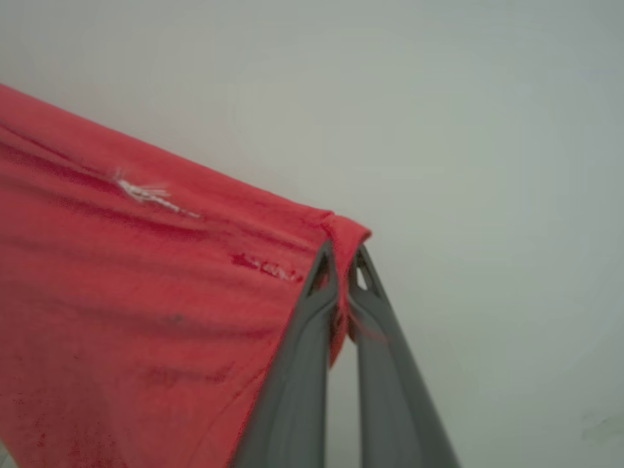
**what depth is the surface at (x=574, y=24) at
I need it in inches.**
Its depth is about 8.1 in.

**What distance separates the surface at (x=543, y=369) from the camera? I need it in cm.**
Estimated at 29.0 cm.

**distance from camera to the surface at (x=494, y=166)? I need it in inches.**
Roughly 9.2 in.

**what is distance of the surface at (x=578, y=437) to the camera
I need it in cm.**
Roughly 31.5 cm from the viewpoint.

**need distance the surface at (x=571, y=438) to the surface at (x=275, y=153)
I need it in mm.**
The distance is about 431 mm.

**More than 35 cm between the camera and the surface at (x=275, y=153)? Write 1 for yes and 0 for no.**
0

